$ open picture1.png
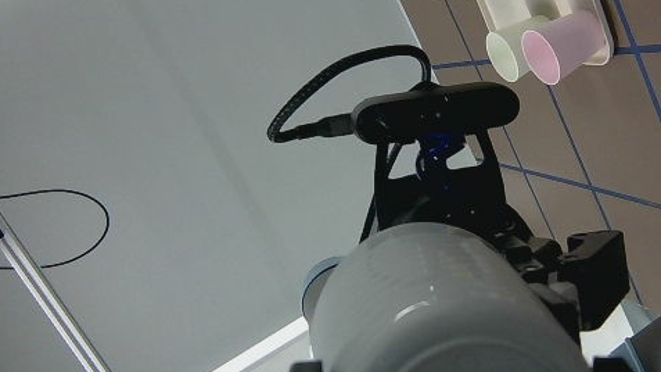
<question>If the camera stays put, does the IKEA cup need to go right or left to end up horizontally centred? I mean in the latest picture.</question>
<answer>left</answer>
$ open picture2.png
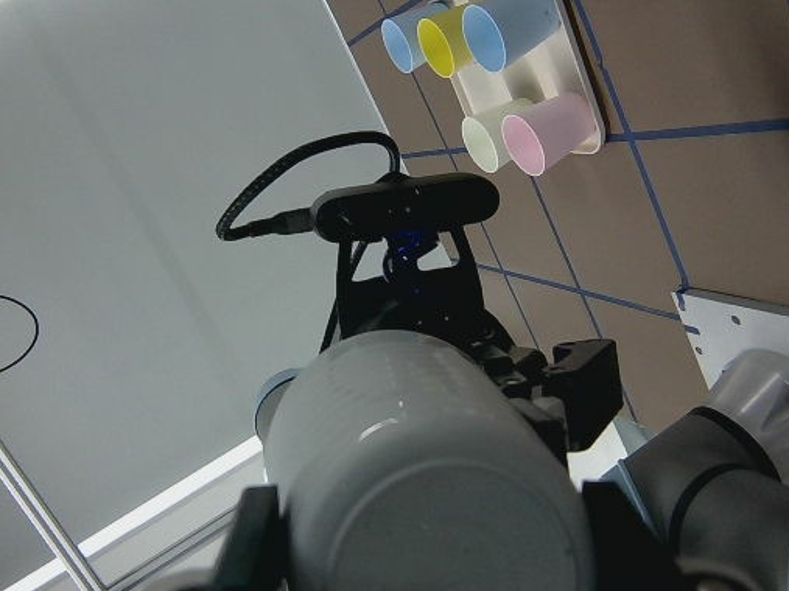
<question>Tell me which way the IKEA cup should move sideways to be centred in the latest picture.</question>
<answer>left</answer>
